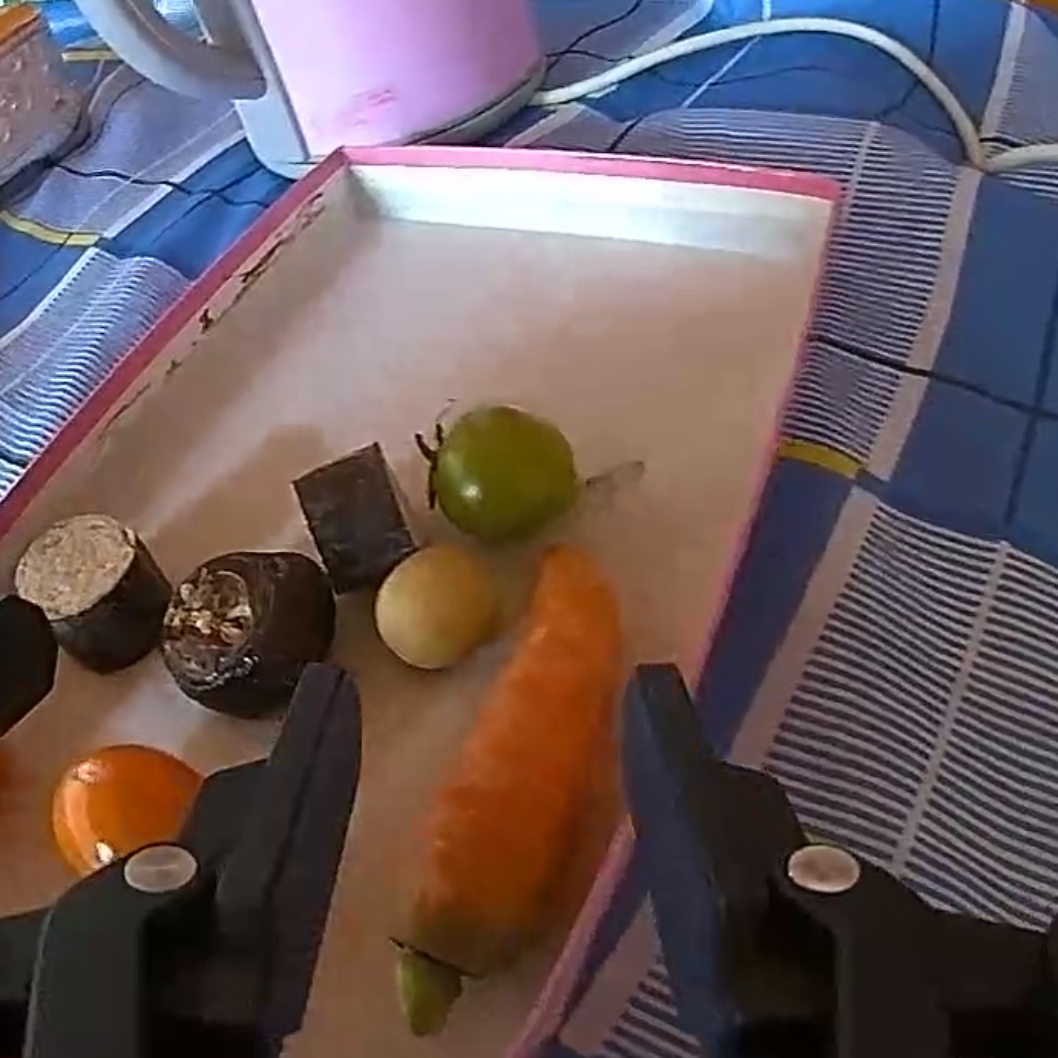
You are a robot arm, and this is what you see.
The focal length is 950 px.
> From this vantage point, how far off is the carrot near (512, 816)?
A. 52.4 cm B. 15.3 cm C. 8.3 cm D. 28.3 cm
B.
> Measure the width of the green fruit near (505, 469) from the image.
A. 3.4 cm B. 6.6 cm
A.
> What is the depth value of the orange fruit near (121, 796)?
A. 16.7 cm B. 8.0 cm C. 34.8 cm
A.
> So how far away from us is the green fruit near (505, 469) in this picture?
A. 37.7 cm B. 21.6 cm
B.
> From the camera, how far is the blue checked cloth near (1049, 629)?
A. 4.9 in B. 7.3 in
B.
